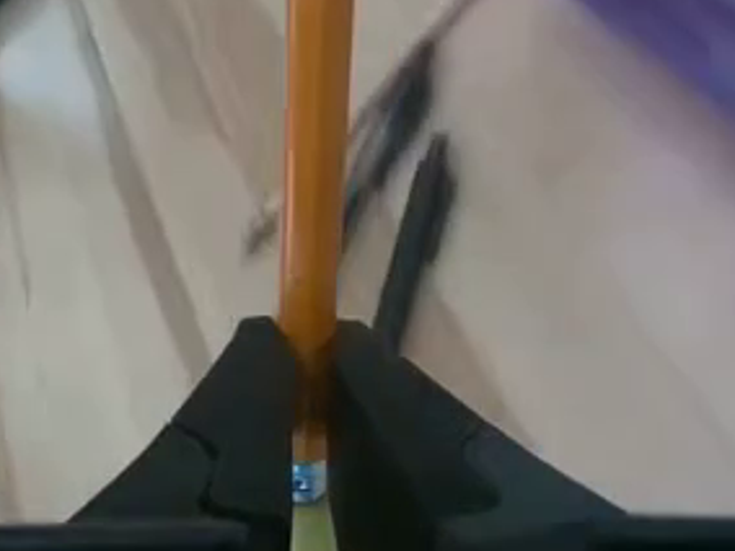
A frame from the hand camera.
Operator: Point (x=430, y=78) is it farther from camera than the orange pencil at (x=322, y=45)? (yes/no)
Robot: yes
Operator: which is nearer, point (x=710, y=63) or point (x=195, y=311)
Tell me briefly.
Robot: It's point (x=710, y=63).
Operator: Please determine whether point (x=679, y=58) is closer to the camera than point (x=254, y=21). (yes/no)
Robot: yes
